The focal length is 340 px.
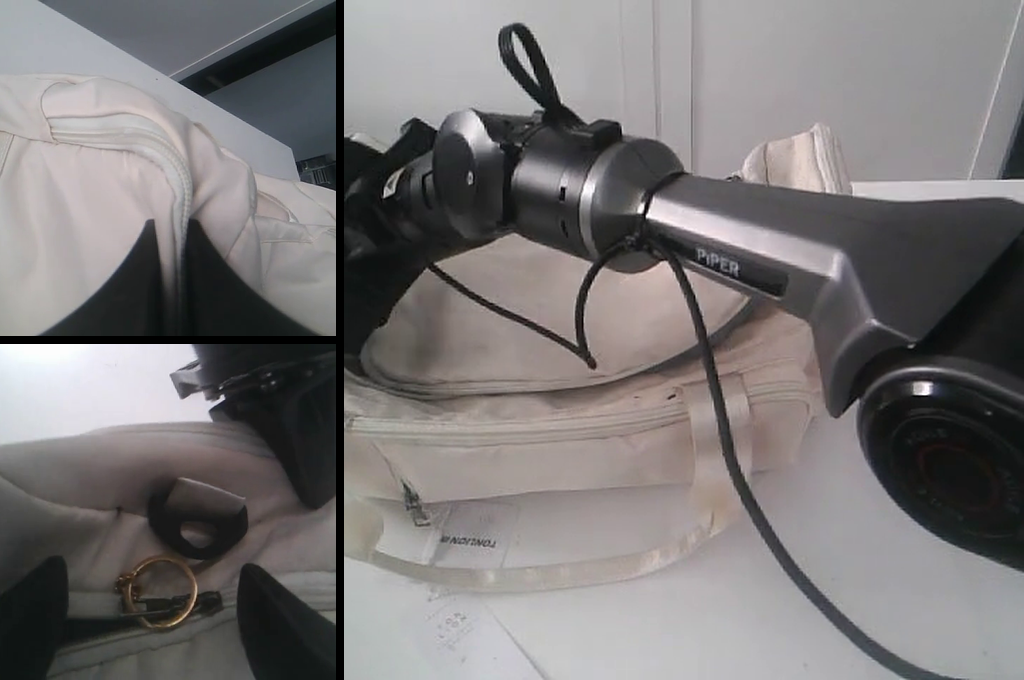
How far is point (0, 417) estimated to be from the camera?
0.31 meters

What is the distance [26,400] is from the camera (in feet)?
1.10

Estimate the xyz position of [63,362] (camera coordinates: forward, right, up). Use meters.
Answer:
(0.387, -0.120, 0.171)

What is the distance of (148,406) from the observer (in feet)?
1.40

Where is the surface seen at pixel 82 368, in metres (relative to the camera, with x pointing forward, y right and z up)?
(0.400, -0.101, 0.170)

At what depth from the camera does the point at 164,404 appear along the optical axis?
1.455 feet

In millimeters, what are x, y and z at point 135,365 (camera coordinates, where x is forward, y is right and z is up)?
(451, -43, 195)

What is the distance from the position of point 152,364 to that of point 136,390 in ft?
0.23

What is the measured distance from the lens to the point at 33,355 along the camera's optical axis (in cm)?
36.9

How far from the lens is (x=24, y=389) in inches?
13.42

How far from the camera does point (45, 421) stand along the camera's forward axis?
0.34 meters

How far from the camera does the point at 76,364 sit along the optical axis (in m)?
0.40

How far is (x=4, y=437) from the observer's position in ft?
1.00
